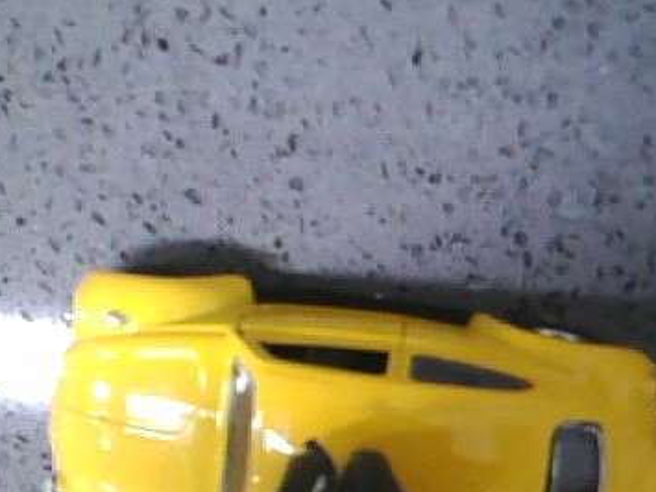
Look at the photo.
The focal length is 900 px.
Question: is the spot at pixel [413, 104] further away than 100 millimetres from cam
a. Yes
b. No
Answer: a

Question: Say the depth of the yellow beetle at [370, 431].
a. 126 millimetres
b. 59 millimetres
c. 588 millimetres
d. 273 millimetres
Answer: a

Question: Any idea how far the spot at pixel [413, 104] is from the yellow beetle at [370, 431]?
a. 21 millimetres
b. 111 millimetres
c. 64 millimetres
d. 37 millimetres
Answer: c

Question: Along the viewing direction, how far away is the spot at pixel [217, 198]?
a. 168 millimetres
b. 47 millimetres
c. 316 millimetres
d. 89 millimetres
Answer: a

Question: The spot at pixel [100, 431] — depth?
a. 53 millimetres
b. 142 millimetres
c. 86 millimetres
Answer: b

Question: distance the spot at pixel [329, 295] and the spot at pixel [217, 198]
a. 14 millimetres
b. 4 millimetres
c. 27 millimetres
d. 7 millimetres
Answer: c

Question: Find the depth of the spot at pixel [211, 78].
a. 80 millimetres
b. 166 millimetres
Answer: b

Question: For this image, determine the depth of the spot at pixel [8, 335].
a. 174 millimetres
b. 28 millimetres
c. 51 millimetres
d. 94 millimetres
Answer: a

